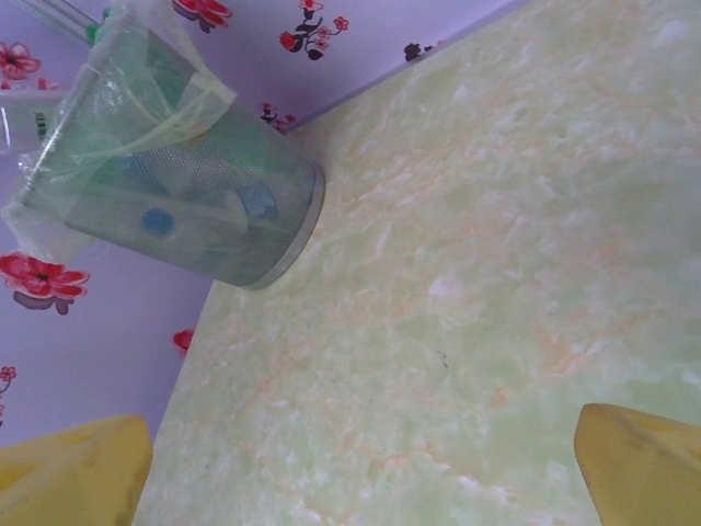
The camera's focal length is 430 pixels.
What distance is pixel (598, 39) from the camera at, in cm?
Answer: Around 34.5 cm.
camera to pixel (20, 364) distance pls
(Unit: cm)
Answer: Maybe 60.1 cm.
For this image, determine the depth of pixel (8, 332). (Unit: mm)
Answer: It's about 596 mm away.
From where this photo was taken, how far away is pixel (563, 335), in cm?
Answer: Somewhere near 27.1 cm.
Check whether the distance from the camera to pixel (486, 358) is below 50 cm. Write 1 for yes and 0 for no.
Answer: 1
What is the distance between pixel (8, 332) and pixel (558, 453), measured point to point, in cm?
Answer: Close to 70.1 cm.
